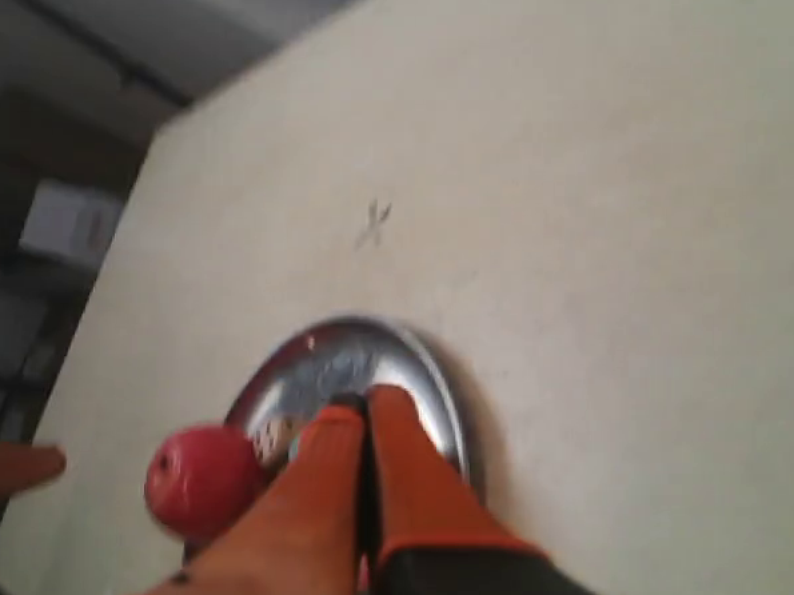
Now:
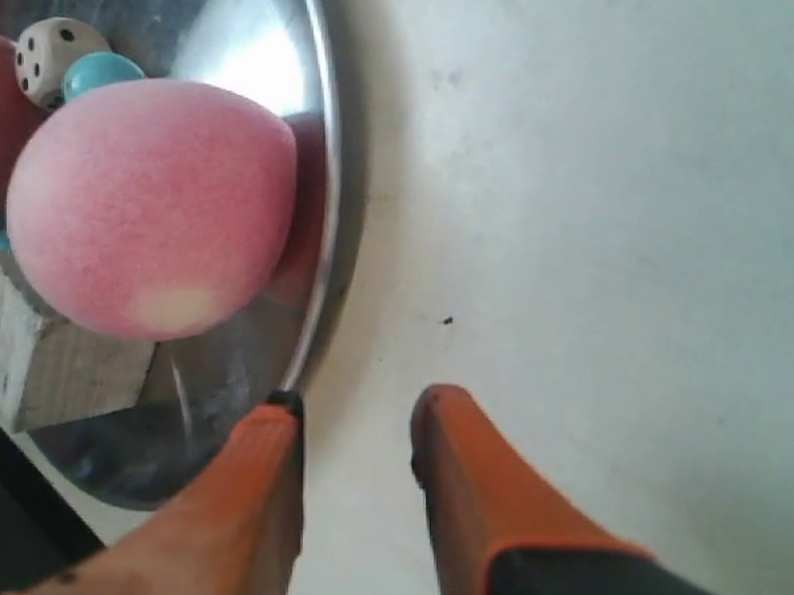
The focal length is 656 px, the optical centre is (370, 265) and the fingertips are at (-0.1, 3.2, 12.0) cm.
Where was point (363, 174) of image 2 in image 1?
[481, 475]
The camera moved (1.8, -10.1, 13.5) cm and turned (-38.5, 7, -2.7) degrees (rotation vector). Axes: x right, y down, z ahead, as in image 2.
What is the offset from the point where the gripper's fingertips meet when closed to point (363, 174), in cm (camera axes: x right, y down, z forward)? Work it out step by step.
Match in image 1: (481, 475)
Lens distortion: small
With the camera's turn undone = (481, 475) rotated by (38.5, -7, 2.7) degrees = (399, 19)
Parallax in y = 19 − 174 = -155 px
Pixels from centre = 19 − 265 = -246 px
Depth = (focal length × move down − pixels from centre × move ahead) ÷ parallax = (656 × (-10.1) − (-246) × 13.5) ÷ (-155) = (-6625.6 − (-3321)) ÷ (-155) = -3304.6 ÷ (-155) = 21.3 cm
Right of the camera = (x − centre x) × depth ÷ focal length = (363 − 370) × 21.3 ÷ 656 = -0.2 cm
Down from the camera = (y − centre y) × depth ÷ focal length = (174 − 265) × 21.3 ÷ 656 = -3.0 cm
Offset = (right, down, depth) − fingertips = (-0.2, -3.0, 21.3) − (-0.1, 3.2, 12.0) = (-0.1, -6.2, 9.3) cm
Would closing now pinch that exact spot? no
